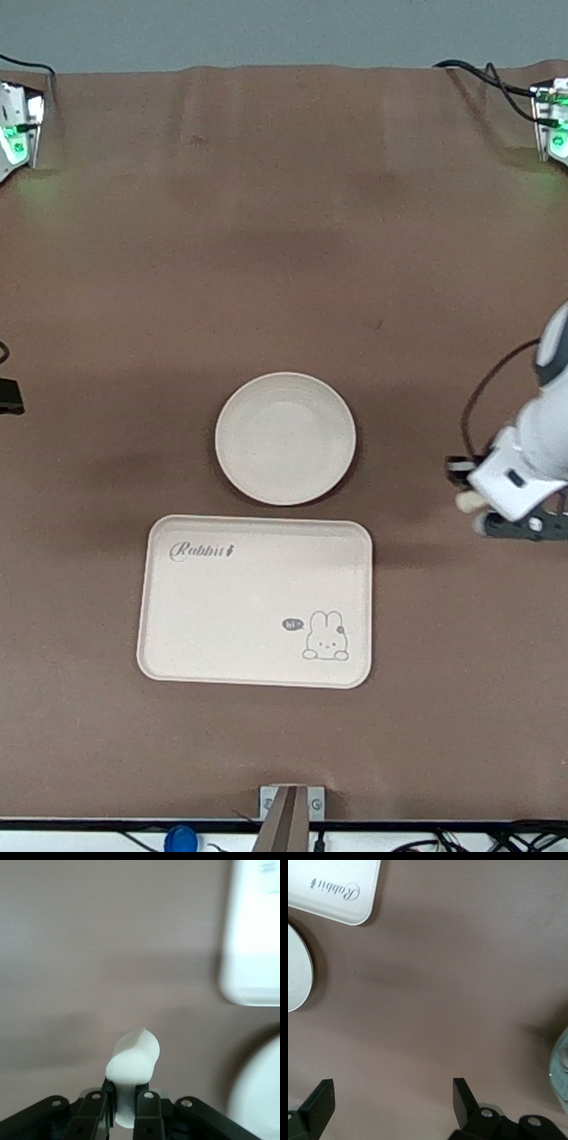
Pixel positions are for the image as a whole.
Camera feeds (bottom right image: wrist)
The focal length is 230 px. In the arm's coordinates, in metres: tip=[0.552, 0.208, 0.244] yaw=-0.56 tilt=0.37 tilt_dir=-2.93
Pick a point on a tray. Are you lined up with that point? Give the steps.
Tray: at (301, 883)
Spot straight below the gripper: (439, 985)
Gap right in the image ≈ -0.235 m
Gap up in the image ≈ 0.166 m
Image right, in the arm's axes = (cos(yaw), sin(yaw)) = (cos(-0.56), sin(-0.56)) = (0.847, -0.531)
Image up, in the arm's axes = (-sin(yaw), cos(yaw)) = (0.531, 0.847)
Move = gap right * image right + gap up * image up = -0.235 * (0.847, -0.531) + 0.166 * (0.531, 0.847) = (-0.111, 0.265) m
Target = tip + move = (0.552, 0.208) + (-0.111, 0.265) = (0.441, 0.473) m
Distance to move = sqrt((-0.111)^2 + 0.265^2) = 0.287 m
Lined up (within 0.02 m)? 0.287 >= 0.02, so no
